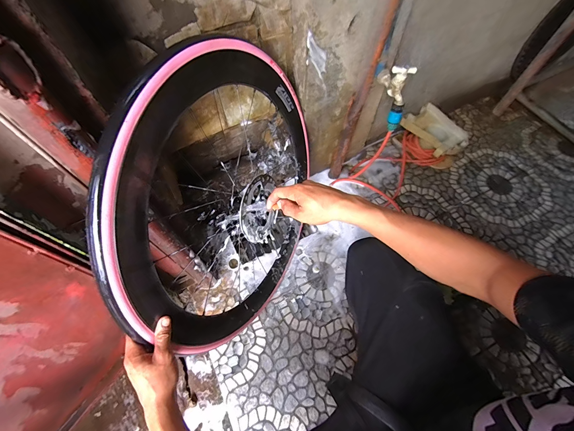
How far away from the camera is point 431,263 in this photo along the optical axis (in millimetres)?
408

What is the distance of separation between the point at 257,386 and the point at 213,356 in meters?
0.146

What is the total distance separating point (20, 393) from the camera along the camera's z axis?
1.608ft

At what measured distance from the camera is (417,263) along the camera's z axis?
1.396 feet

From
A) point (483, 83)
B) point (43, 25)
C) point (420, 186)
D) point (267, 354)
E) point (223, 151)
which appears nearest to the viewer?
point (43, 25)

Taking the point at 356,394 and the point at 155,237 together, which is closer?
the point at 356,394

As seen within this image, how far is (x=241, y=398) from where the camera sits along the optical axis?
0.707 m

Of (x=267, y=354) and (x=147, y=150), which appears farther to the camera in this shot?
(x=267, y=354)

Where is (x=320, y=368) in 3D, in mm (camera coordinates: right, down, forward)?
(93, 424, 742)

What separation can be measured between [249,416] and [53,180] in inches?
26.92

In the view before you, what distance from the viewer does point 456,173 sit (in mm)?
1080

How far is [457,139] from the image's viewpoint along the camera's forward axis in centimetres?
104.6

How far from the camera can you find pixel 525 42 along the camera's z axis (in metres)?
1.156

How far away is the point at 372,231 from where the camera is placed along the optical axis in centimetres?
43.7

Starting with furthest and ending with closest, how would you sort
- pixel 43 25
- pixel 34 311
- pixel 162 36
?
pixel 162 36 > pixel 34 311 > pixel 43 25

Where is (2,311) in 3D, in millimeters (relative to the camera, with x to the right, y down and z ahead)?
(-412, 139, 389)

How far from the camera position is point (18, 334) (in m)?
0.426

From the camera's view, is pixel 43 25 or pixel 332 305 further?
pixel 332 305

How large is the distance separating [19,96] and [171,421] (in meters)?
0.428

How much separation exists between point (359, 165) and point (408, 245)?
73.1cm

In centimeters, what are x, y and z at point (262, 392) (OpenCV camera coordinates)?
(-6.4, 47.1, 71.5)

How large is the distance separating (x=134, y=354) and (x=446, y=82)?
1.341 meters

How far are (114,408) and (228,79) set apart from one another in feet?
2.877
